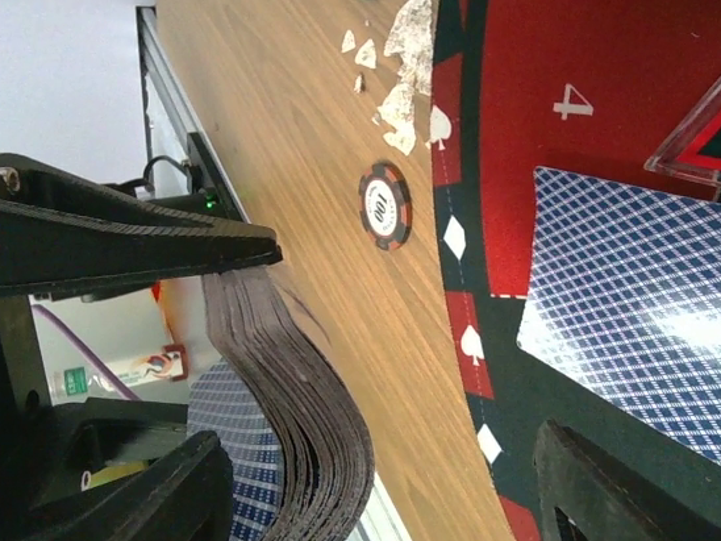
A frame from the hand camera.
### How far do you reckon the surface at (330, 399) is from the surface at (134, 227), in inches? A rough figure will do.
about 2 in

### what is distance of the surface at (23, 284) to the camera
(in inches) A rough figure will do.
about 4 in

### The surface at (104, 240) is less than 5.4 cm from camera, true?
no

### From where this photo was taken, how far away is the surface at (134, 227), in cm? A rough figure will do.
about 11 cm

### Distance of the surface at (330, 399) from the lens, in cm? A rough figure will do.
about 9 cm

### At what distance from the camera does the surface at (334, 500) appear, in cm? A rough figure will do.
about 9 cm

